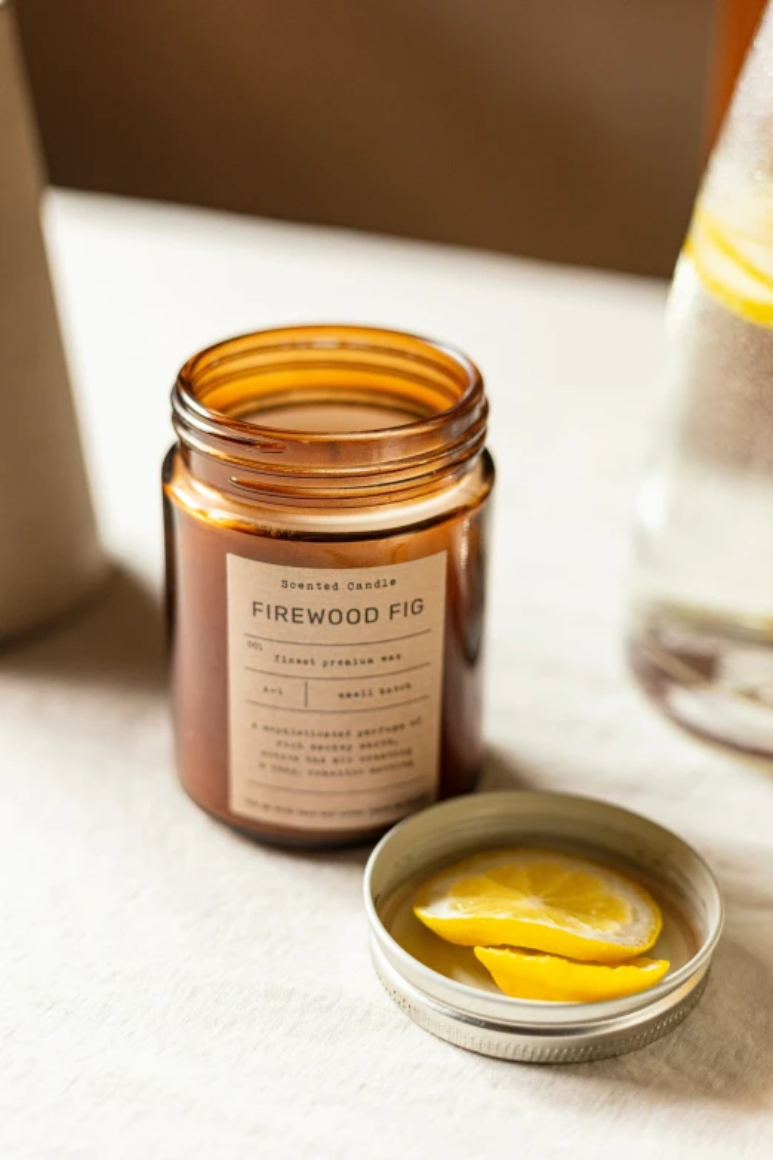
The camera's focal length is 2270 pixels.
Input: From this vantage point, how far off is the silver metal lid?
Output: about 433 millimetres
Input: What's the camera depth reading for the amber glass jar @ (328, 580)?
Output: about 464 millimetres
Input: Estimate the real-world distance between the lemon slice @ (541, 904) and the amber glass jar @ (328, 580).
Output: about 79 millimetres
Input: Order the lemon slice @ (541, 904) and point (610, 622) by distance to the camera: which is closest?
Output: the lemon slice @ (541, 904)
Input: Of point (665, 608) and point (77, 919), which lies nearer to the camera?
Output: point (77, 919)
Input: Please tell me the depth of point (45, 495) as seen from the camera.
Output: about 561 millimetres
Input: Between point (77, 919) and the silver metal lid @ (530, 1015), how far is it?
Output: about 104 millimetres
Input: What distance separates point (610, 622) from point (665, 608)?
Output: about 22 millimetres
